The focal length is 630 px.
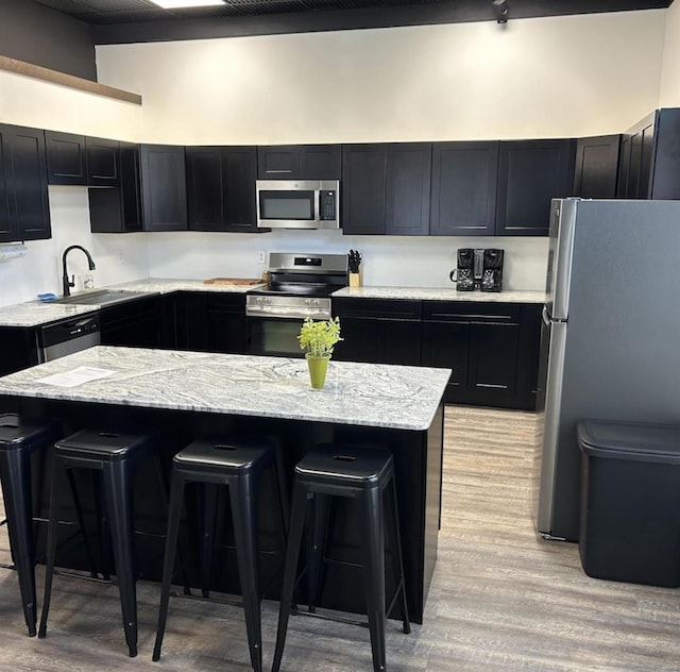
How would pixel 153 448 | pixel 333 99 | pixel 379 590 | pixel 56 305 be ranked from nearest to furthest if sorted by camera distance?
pixel 379 590 < pixel 153 448 < pixel 56 305 < pixel 333 99

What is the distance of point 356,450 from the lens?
7.50 feet

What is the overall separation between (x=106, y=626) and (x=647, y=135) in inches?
140

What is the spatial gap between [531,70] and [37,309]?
4.23m

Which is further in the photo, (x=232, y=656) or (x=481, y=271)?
(x=481, y=271)

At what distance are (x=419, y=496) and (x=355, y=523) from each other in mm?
279

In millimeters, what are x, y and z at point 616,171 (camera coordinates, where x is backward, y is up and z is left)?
(-4688, 1213, -2045)

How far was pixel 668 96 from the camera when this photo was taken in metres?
4.63

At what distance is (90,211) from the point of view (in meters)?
5.56

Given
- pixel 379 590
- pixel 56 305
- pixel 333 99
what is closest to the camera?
pixel 379 590

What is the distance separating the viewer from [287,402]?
2387 millimetres

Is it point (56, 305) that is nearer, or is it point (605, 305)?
point (605, 305)

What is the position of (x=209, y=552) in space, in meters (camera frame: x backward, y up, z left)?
(-2.58, -0.88, 0.53)

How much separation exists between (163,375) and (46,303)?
256cm

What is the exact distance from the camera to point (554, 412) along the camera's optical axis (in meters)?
3.07

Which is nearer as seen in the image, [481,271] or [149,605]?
[149,605]

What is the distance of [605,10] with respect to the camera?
489 cm

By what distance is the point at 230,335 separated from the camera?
18.8 feet

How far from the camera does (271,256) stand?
6.01 metres

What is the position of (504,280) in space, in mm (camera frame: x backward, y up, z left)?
(-5477, 482, -1417)

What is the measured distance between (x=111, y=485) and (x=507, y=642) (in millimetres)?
1592

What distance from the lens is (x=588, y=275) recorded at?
2.89 metres

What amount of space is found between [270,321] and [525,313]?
7.07ft
